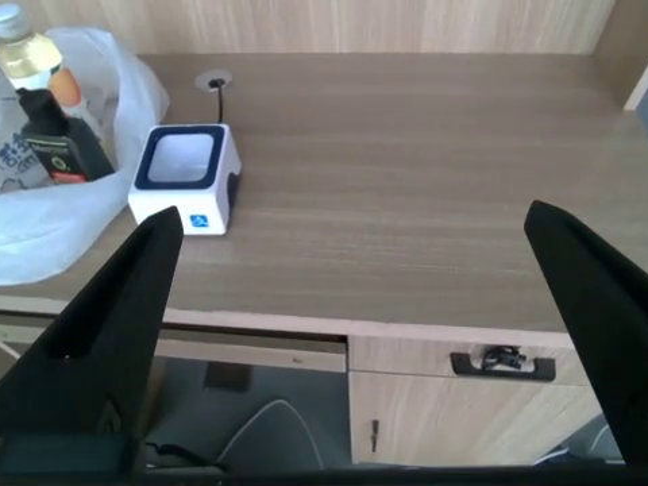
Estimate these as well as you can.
<question>Roughly how far is the spot at x=327, y=249 from the spot at x=569, y=161 in the actual scene (inches)? Reply in plain English.</question>
<answer>As the crow flies, the spot at x=327, y=249 to the spot at x=569, y=161 is 12.4in.</answer>
<question>Distance of the spot at x=215, y=402 from the lens (inches)? Reply in plain English.</question>
<answer>The spot at x=215, y=402 has a depth from the camera of 40.5in.</answer>
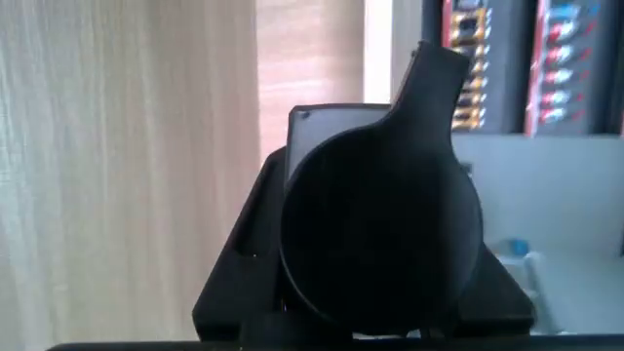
<question>Roughly how far is the spot at x=122, y=47 from the spot at x=104, y=289 in the actual scene (inches)? Reply in plain English.</question>
<answer>As the crow flies, the spot at x=122, y=47 to the spot at x=104, y=289 is 10.2in.</answer>
<question>Distance of the spot at x=104, y=289 from the lens (inches)? Reply in plain English.</question>
<answer>The spot at x=104, y=289 has a depth from the camera of 13.2in.</answer>
